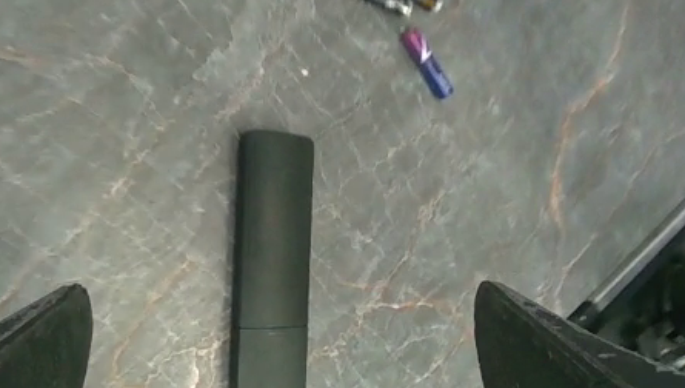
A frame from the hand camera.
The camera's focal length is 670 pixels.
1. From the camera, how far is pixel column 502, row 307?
133 millimeters
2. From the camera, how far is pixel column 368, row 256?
365 millimeters
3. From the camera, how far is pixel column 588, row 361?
101 millimeters
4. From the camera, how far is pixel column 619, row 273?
483 millimeters
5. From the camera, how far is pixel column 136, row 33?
300 millimeters
